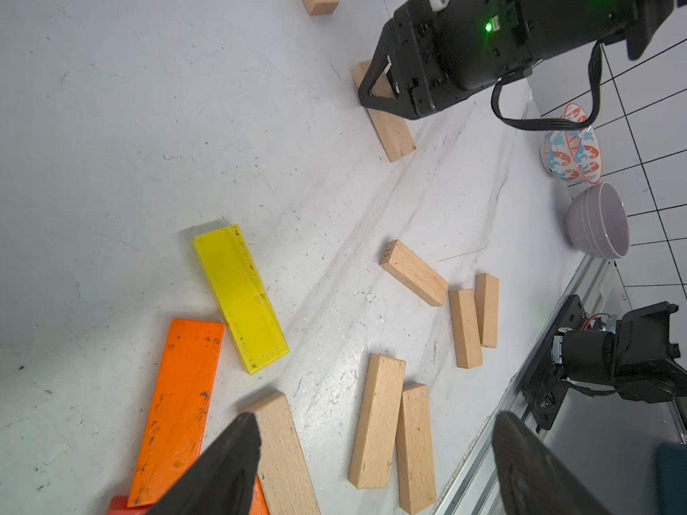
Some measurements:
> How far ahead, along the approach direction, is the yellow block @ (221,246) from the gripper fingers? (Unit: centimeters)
roughly 11.5 cm
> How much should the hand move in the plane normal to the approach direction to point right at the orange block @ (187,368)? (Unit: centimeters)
left: 10.4 cm, down: 4.8 cm
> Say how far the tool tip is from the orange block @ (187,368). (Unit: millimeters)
roughly 133 mm
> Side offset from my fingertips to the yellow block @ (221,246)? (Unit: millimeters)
left: 94 mm
